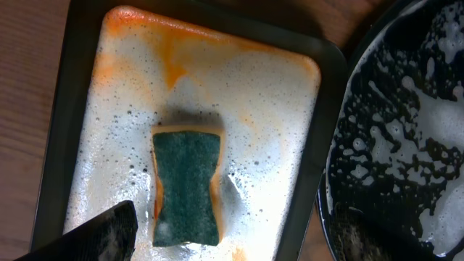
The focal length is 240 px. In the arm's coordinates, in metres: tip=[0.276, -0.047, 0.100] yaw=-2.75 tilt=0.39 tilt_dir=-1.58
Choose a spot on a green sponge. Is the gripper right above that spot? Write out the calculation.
Green sponge: pixel (186, 184)
Where the gripper would land: (215, 166)
Offset right in the image ~ -0.020 m
Offset up in the image ~ -0.012 m
Image right, in the arm's axes = (cos(yaw), sin(yaw)) = (cos(-2.75), sin(-2.75)) = (-0.924, -0.382)
Image up, in the arm's axes = (-sin(yaw), cos(yaw)) = (0.382, -0.924)
Move = offset right * image right + offset up * image up = -0.020 * (-0.924, -0.382) + (-0.012) * (0.382, -0.924) = (0.014, 0.019) m
Target = tip + move = (0.276, -0.047) + (0.014, 0.019) = (0.290, -0.028) m
Distance to move = sqrt(0.014**2 + 0.019**2) = 0.024 m
Lined up (within 0.02 m)? 0.024 >= 0.02, so no
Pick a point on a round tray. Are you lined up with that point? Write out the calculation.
Round tray: pixel (407, 130)
Where the gripper would land: (215, 166)
Offset right in the image ~ 0.184 m
Offset up in the image ~ 0.024 m
Image right, in the arm's axes = (cos(yaw), sin(yaw)) = (cos(-2.75), sin(-2.75)) = (-0.924, -0.382)
Image up, in the arm's axes = (-sin(yaw), cos(yaw)) = (0.382, -0.924)
Move = offset right * image right + offset up * image up = 0.184 * (-0.924, -0.382) + 0.024 * (0.382, -0.924) = (-0.161, -0.092) m
Target = tip + move = (0.276, -0.047) + (-0.161, -0.092) = (0.115, -0.139) m
Distance to move = sqrt((-0.161)**2 + (-0.092)**2) = 0.185 m
Lined up (within 0.02 m)? 0.185 >= 0.02, so no
